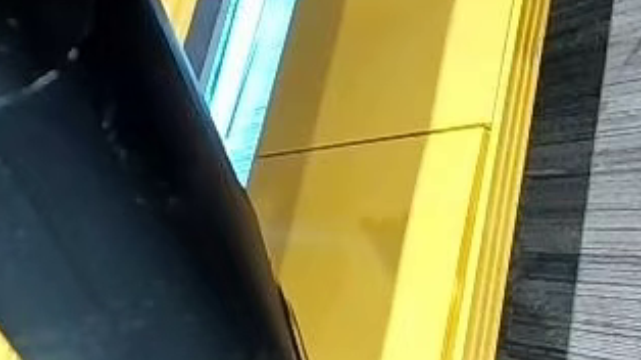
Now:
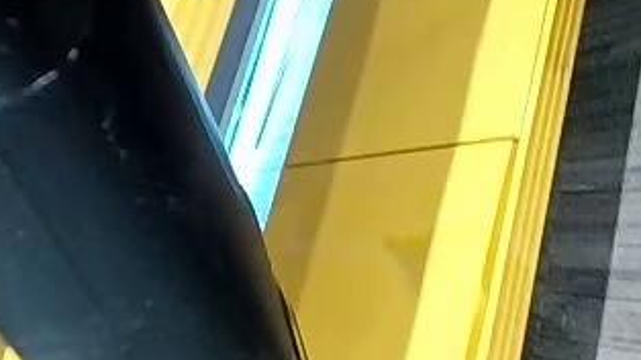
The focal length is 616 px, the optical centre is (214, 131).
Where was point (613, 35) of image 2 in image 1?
[578, 19]
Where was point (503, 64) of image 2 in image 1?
[473, 51]
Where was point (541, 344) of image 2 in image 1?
[515, 330]
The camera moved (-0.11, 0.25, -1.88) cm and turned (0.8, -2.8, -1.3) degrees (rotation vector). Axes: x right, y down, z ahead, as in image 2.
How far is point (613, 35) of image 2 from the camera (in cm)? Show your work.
Match in image 1: (578, 19)
Lens distortion: small
With the camera's turn undone = (578, 19) rotated by (-0.8, 2.8, 1.3) degrees = (621, 33)
Disparity in x = 621 - 613 = 8 px, too small to triangulate
Estimated depth ≈ 76.7 cm
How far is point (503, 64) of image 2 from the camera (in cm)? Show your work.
Match in image 1: (473, 51)
Lens distortion: small
With the camera's turn undone = (473, 51) rotated by (-0.8, 2.8, 1.3) degrees = (510, 64)
Disparity in x = 510 - 503 = 7 px, too small to triangulate
Estimated depth ≈ 64.5 cm
